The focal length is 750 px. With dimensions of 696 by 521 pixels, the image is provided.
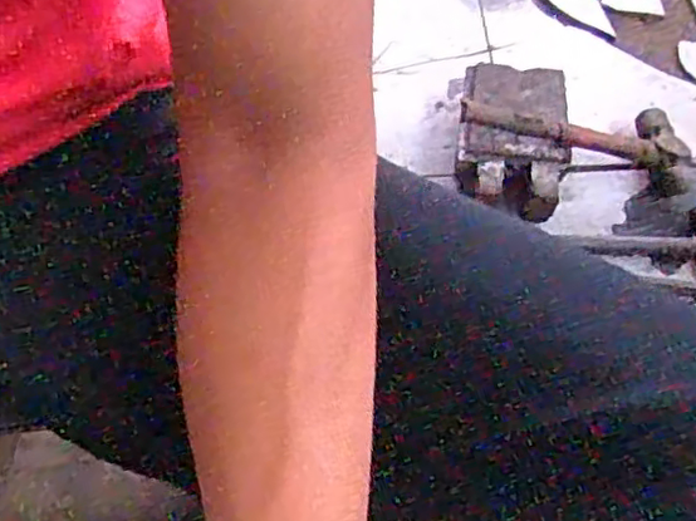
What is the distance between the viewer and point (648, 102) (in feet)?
3.147

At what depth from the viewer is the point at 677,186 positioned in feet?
2.769

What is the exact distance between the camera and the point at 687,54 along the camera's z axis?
1012mm

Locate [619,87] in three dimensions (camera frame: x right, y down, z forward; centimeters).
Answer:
(36.5, -23.3, 100.4)

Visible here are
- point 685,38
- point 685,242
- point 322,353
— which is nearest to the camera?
point 322,353

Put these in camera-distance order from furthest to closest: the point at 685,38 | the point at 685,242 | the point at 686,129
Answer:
the point at 685,38
the point at 686,129
the point at 685,242

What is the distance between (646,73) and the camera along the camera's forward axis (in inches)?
39.33

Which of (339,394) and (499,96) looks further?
(499,96)

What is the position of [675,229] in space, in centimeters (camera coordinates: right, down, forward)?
(36.9, -3.5, 84.3)

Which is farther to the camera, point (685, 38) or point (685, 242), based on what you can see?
point (685, 38)

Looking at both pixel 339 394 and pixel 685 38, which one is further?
pixel 685 38

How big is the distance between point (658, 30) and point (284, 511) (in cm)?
100.8

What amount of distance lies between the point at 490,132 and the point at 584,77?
0.895 feet

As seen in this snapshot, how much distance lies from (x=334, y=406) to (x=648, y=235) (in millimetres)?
688

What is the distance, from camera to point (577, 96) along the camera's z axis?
3.424 feet

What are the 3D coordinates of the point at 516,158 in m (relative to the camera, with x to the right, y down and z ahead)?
(0.189, -0.114, 0.837)

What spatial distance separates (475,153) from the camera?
0.854m

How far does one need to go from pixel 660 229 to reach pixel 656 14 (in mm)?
390

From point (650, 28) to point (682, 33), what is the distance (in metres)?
0.046

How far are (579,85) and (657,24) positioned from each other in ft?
0.487

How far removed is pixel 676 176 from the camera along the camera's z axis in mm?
843

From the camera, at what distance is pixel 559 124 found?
842mm

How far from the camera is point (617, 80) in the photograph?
1.013 meters
